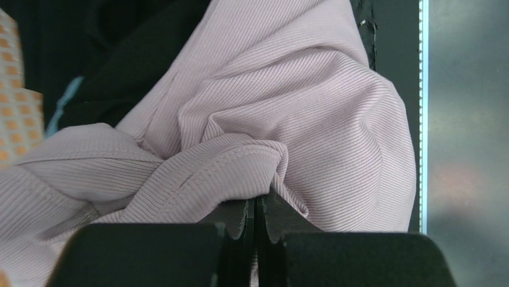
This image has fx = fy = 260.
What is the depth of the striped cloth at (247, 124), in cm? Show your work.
Physical size ~ 19.4 cm
Endpoints: (23, 158), (401, 101)
Apparent size = sqrt((401 - 23)**2 + (158 - 101)**2) = 382 px
Distance from the camera = focal length * physical size / apparent size = 260 * 19.4 / 382 = 13.2 cm
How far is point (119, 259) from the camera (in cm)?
3.1
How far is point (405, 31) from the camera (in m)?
0.292
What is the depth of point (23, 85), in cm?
19.9
